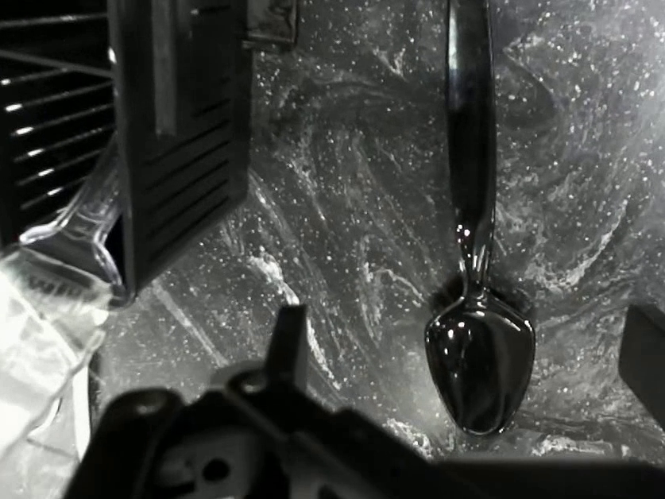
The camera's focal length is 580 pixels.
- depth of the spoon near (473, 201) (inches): 11.1
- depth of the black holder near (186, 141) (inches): 9.4
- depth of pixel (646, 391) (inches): 5.6
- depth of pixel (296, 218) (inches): 12.7
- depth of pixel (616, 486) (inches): 3.4
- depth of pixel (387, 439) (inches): 3.6
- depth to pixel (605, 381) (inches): 12.5
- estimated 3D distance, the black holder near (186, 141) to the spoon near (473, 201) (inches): 5.3
